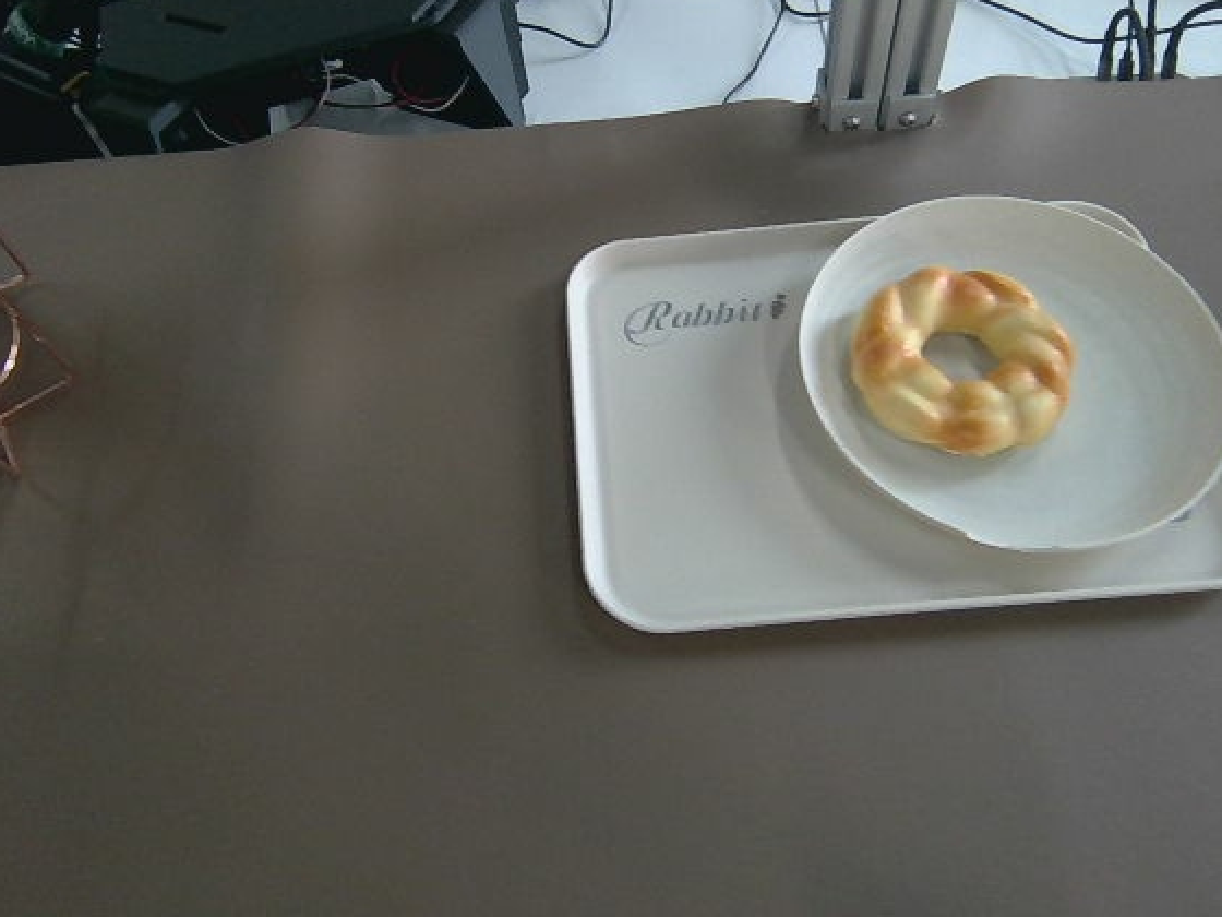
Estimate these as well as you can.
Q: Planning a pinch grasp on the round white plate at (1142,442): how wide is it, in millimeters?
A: About 203 mm.
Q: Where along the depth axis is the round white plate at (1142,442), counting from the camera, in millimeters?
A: About 482 mm.
